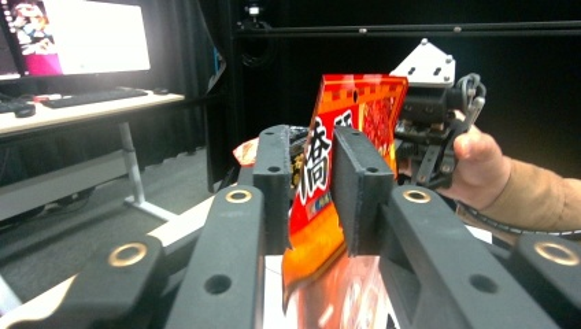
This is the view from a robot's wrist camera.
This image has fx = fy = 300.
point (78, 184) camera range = 163 cm.
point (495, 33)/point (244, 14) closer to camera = Point (495, 33).
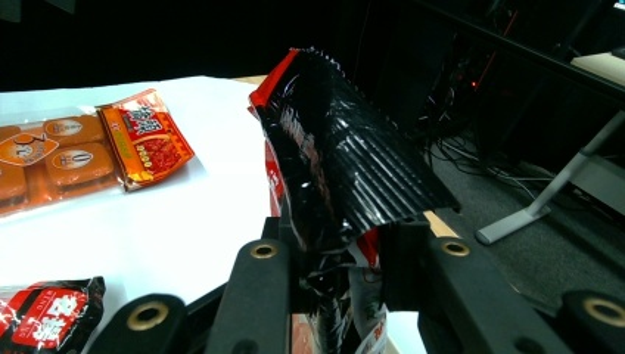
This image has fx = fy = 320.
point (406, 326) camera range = 30 cm.
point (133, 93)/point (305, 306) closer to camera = Point (305, 306).
